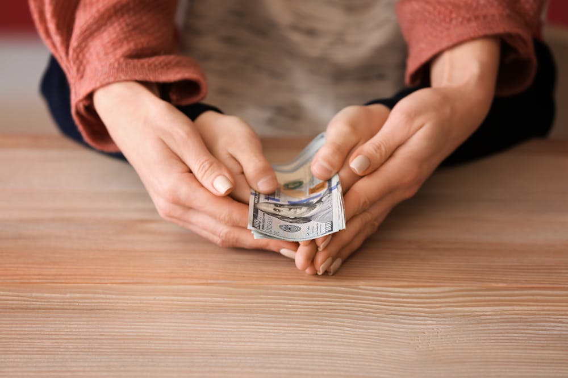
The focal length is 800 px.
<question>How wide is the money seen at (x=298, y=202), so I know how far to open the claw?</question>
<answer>7.0 cm.</answer>
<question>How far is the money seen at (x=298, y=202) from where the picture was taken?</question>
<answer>55.4 cm.</answer>
